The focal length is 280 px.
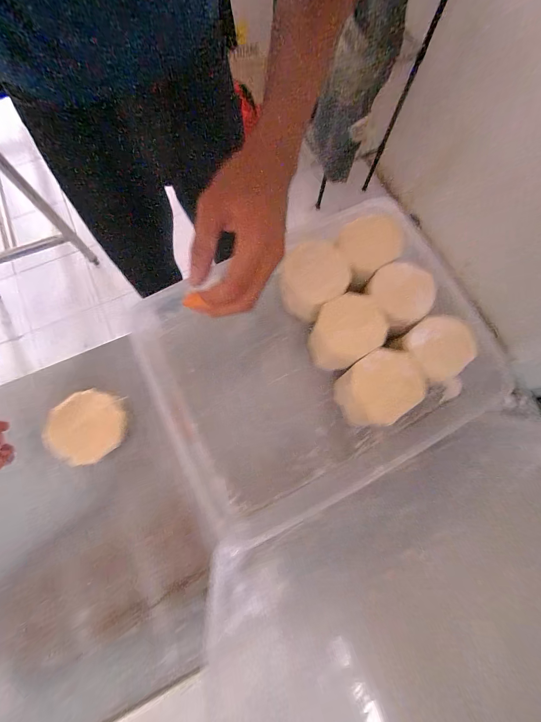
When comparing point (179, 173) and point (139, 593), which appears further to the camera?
point (179, 173)

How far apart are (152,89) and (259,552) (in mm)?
670

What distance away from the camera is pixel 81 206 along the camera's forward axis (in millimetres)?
540

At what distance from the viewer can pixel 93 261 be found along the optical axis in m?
1.235

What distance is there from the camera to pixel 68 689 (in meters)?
0.290

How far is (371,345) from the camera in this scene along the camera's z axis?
320mm

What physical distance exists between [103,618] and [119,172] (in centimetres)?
67.9

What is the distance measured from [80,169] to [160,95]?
0.619ft

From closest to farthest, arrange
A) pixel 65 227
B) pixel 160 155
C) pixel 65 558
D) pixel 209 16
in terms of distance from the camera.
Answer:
pixel 65 558 < pixel 209 16 < pixel 160 155 < pixel 65 227

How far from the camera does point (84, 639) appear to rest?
30.4 cm

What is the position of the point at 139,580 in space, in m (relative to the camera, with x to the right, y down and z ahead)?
(-0.151, 0.253, 0.324)

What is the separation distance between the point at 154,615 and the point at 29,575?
0.501 feet

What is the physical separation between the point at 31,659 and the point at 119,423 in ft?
0.837

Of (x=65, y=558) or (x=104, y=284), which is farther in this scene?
(x=104, y=284)

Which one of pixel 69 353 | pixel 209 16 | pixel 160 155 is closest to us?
pixel 209 16

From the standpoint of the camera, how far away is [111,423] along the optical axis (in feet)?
1.124

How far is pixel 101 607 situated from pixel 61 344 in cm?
114.9

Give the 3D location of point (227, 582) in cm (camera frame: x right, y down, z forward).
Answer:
(-4.0, 20.5, 26.0)

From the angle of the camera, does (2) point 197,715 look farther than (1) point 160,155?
No

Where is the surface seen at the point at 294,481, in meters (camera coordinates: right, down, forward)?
(0.029, 0.147, 0.341)

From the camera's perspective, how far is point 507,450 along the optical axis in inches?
11.12

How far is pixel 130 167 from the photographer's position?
526 mm

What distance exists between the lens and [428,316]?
1.061 feet
